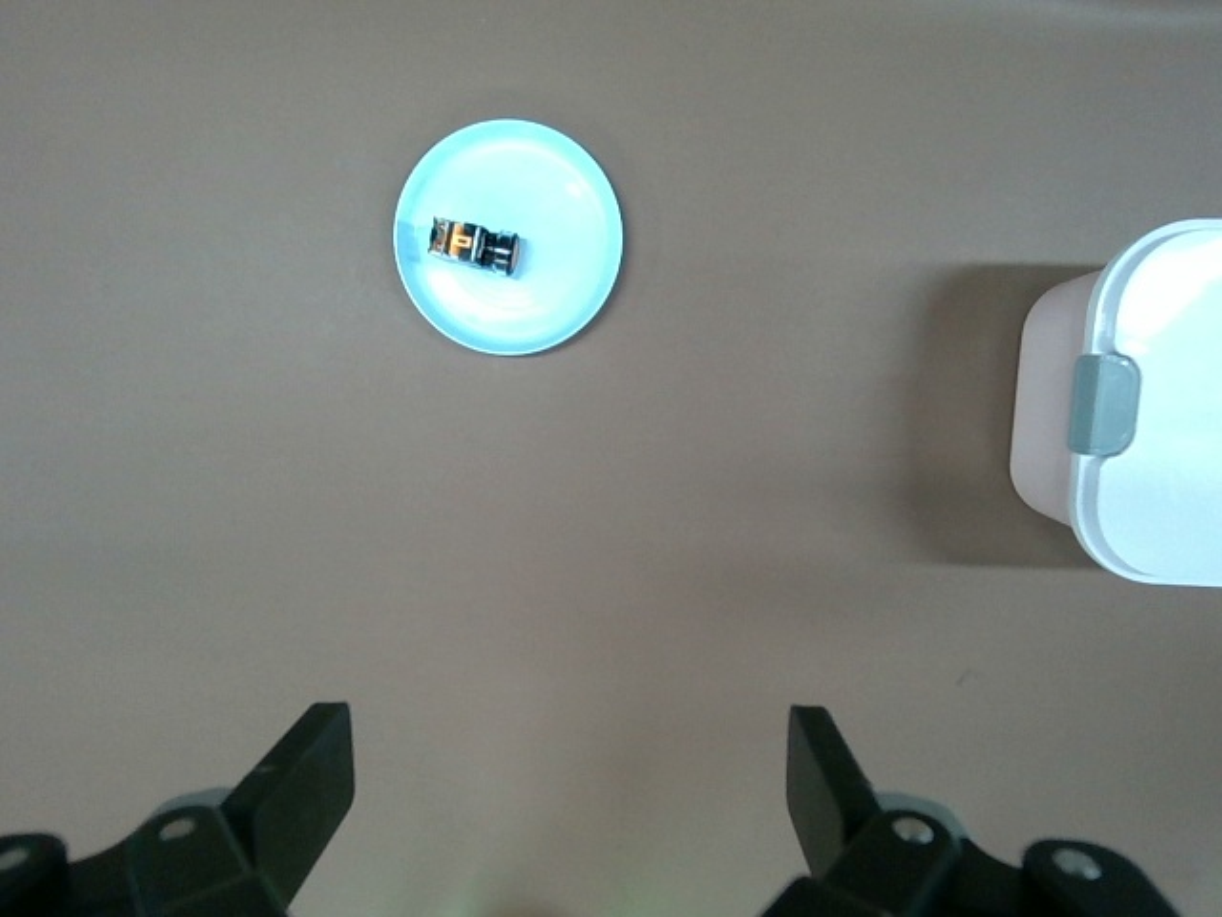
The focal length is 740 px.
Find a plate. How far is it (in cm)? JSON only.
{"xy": [566, 289], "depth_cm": 61.3}
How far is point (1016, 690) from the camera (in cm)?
66.2
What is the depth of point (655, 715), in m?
0.665
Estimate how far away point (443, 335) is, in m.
0.624
